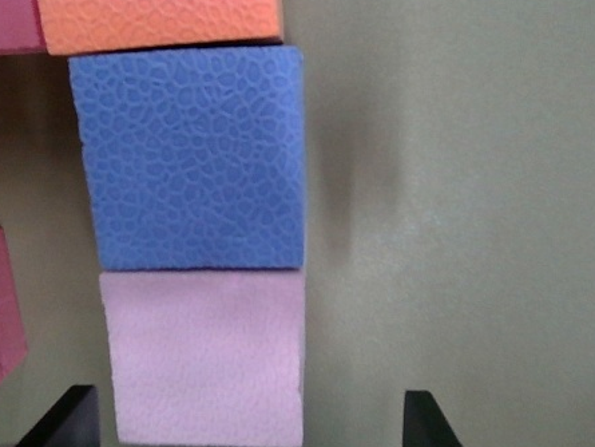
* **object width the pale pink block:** 0.06 meters.
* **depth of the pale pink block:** 0.15 meters.
